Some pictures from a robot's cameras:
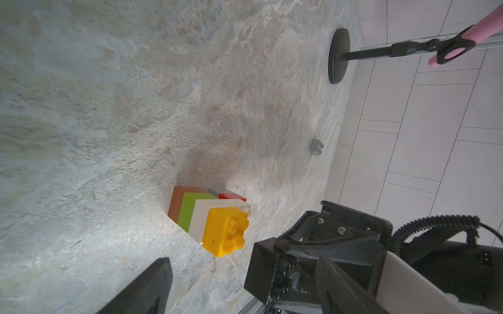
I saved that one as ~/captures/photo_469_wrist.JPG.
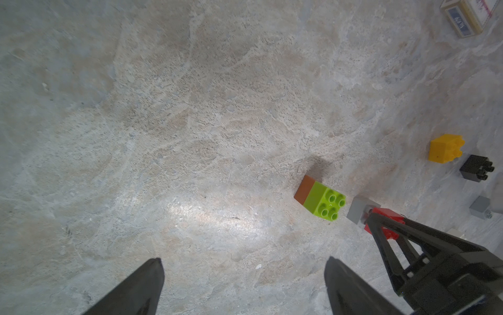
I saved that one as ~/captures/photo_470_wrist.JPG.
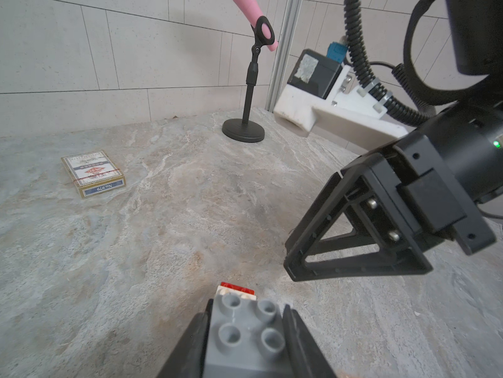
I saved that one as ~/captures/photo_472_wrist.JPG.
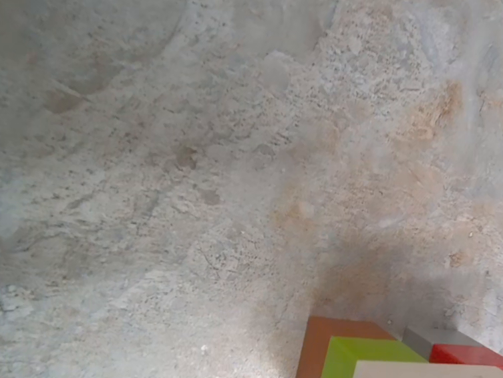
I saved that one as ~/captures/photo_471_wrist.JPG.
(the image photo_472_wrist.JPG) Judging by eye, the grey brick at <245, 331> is 3 in from the camera.
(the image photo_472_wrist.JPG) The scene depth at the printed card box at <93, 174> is 11 in.
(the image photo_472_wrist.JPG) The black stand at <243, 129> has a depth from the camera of 21 in.
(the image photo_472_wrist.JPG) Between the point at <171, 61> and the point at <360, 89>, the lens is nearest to the point at <360, 89>.
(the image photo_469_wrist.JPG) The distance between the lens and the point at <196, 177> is 8 in.
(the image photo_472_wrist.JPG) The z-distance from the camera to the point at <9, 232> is 9 in.
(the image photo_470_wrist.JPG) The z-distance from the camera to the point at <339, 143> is 8 in.
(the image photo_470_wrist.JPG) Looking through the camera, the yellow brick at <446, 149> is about 10 in away.
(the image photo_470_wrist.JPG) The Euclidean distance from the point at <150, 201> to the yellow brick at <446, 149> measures 15 in.
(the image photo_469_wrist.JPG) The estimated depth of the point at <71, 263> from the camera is 5 in.
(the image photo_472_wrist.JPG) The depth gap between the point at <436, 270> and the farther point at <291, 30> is 15 in.
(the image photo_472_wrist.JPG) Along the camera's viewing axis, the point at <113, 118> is 18 in out.
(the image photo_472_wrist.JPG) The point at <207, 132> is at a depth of 20 in.
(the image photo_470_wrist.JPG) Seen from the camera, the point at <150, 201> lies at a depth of 7 in.
